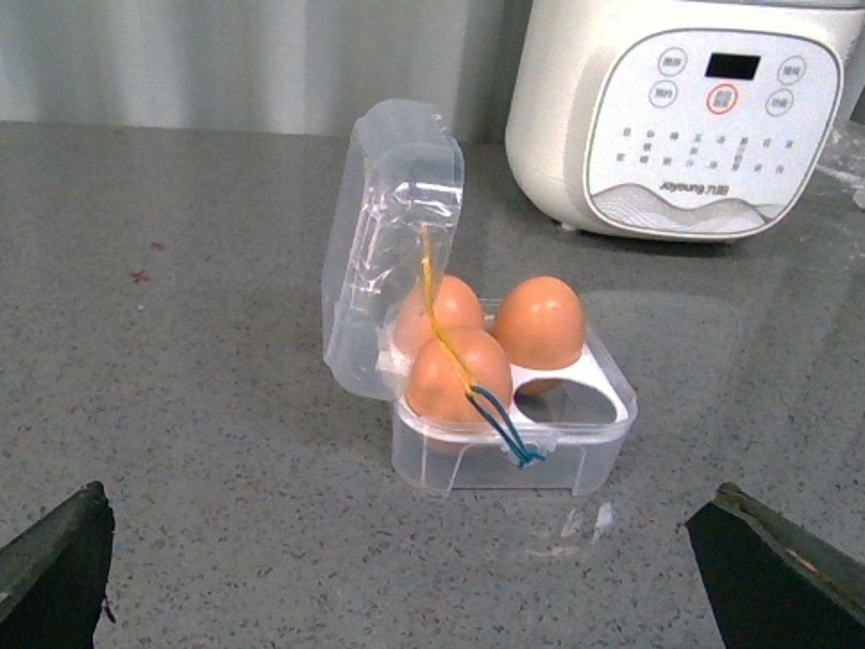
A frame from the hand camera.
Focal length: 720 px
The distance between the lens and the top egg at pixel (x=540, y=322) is 31 cm.
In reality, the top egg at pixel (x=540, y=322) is 4 cm wide.
